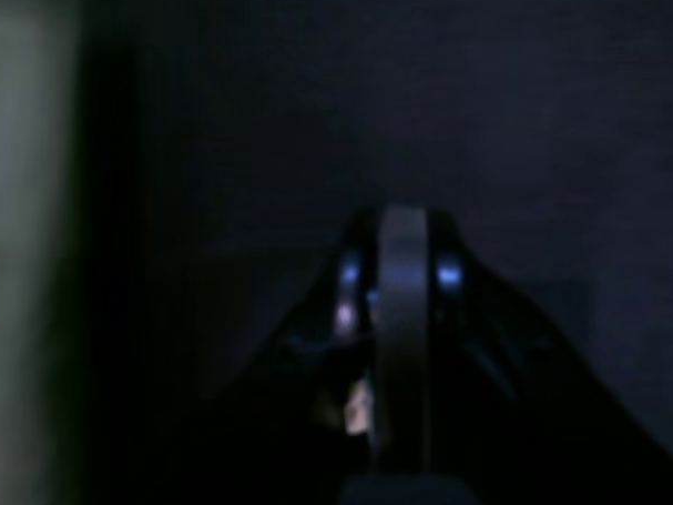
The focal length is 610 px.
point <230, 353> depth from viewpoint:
0.206 metres
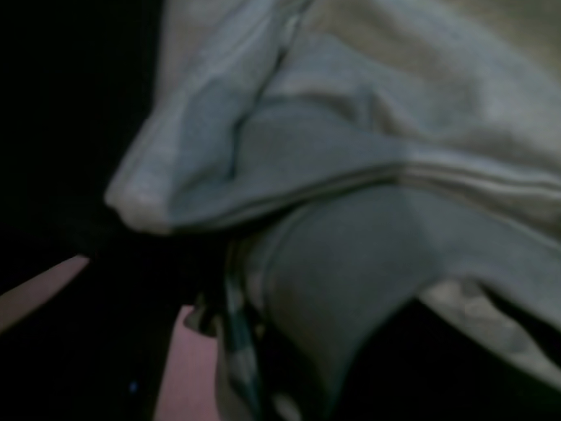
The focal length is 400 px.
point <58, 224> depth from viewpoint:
0.237 metres
